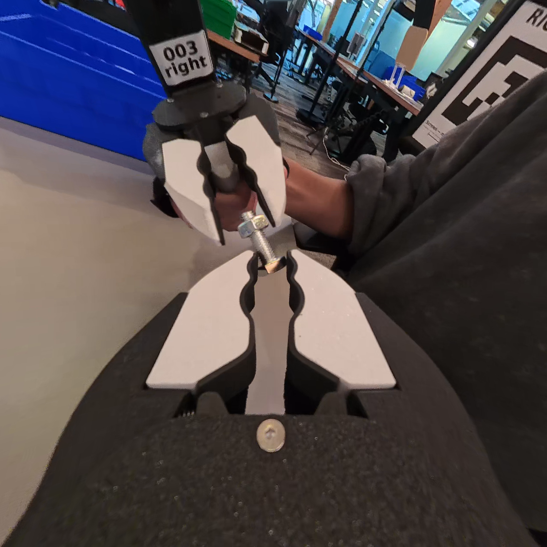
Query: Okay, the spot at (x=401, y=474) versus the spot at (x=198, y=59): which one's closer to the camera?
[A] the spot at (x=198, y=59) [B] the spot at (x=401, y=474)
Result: [B]
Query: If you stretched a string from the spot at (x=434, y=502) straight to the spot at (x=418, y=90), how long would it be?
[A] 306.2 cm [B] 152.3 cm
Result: [A]
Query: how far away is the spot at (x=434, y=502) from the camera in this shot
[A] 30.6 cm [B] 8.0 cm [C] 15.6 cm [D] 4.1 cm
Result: [D]
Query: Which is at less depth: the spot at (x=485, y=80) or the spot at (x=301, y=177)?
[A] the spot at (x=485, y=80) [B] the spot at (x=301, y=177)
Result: [B]
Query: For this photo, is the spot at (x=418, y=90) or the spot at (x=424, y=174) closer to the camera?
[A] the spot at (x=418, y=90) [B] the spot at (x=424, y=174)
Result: [B]
